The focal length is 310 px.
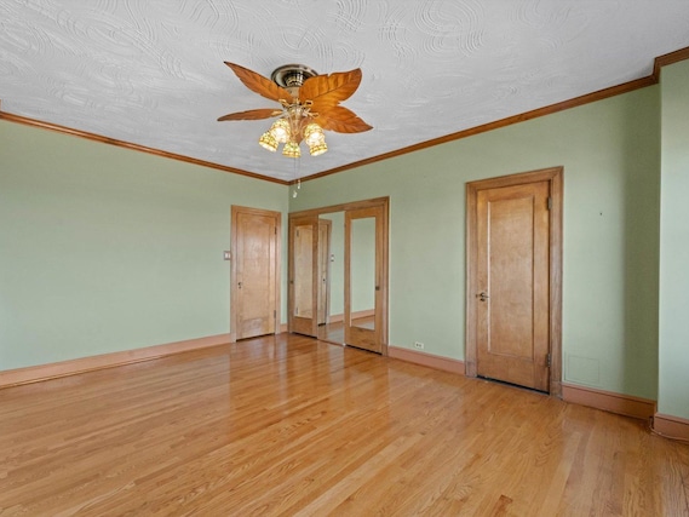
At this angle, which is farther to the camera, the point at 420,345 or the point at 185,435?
the point at 420,345

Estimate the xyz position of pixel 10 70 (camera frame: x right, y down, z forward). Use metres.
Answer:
(-2.74, -1.53, 2.41)

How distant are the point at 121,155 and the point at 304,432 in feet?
13.3

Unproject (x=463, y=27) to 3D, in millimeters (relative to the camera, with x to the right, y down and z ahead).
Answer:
(768, -1514, 2108)

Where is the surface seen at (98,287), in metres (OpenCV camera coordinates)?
(-3.08, 0.36, 3.76)

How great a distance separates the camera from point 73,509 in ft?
5.17

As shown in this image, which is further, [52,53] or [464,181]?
[464,181]

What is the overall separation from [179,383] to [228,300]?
6.13 feet

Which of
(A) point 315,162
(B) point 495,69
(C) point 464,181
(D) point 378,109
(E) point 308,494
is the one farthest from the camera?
(A) point 315,162

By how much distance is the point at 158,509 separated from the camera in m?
1.60

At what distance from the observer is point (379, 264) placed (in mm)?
4545

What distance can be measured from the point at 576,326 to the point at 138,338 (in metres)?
5.06

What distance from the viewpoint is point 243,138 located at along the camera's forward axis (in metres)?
3.84

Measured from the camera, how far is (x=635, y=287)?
283 cm

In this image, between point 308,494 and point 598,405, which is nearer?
point 308,494

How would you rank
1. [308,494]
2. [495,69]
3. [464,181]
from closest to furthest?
[308,494] → [495,69] → [464,181]

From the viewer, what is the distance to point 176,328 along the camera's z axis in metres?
4.44

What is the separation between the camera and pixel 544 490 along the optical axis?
1.88m

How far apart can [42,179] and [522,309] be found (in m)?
5.46

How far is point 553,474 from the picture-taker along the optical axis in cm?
204

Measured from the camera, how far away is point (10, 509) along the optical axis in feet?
5.10

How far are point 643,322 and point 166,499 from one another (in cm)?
374

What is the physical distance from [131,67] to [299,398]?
3205 mm
